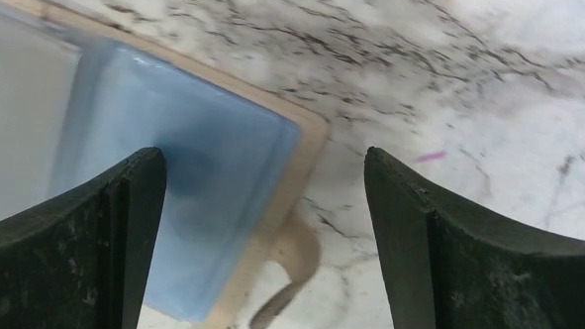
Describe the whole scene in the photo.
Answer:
Two dark gripper fingers reach in from the lower left and lower right over a pale, marble-patterned surface. On the left is a flat, light blue item with a tan border and a rounded corner, and a curved tan piece lies beside it. The picture is somewhat blurry.
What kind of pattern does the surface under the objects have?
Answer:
A white and grey marble-like pattern
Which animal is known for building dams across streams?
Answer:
The beaver is known for building dams across streams.
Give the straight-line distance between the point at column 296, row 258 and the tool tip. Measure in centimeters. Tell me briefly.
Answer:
About 5.1 cm.
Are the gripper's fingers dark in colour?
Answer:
Yes, the gripper's fingers are black or very dark.
